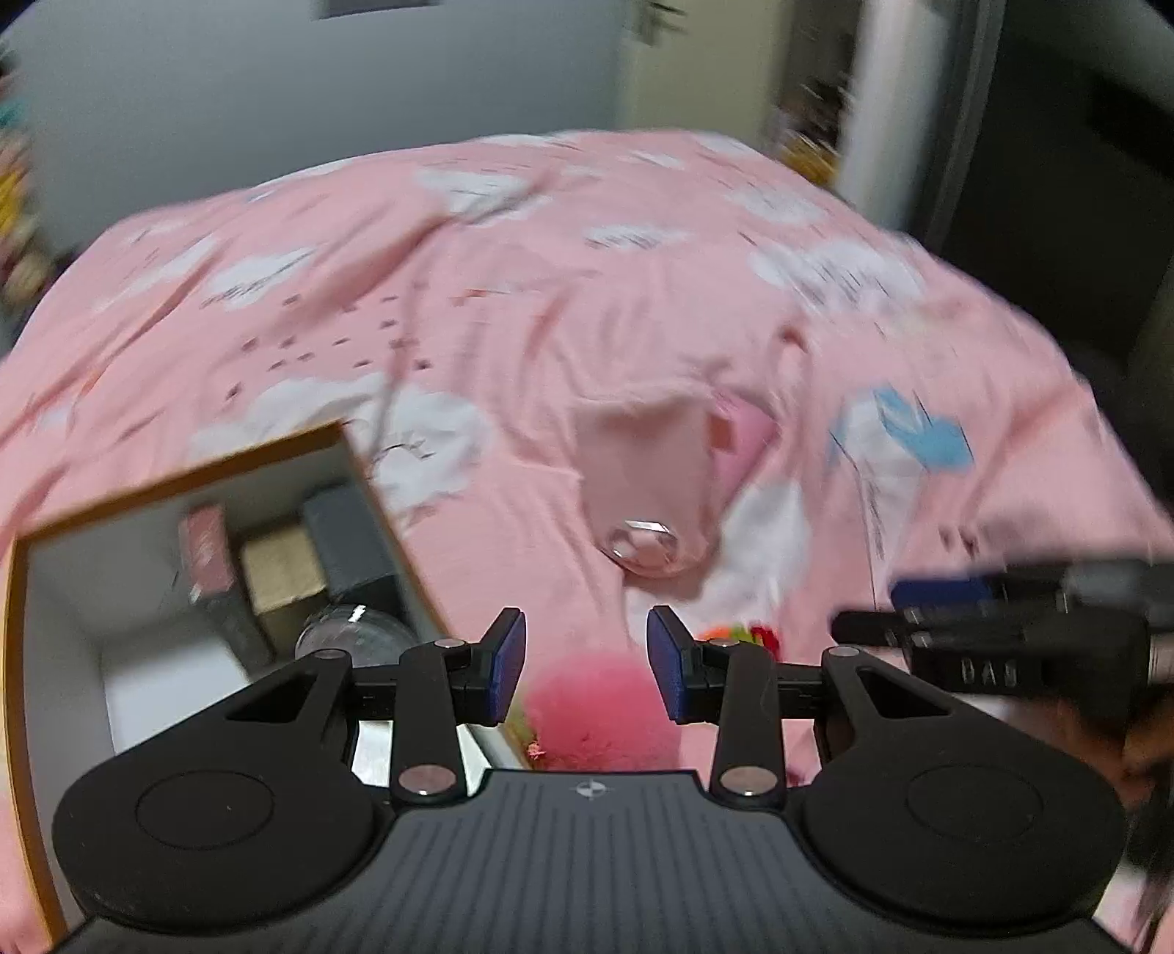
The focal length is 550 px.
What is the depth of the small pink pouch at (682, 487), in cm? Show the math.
Physical size: about 11.7 cm
Edges: (670, 383), (692, 567)
Size in pixels = sqrt((692 - 670)^2 + (567 - 383)^2) = 185 px
Distance from the camera = focal length * physical size / size in pixels = 550 * 11.7 / 185 = 34.8 cm
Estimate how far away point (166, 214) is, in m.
0.844
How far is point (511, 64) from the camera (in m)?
1.595
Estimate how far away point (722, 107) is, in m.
1.969
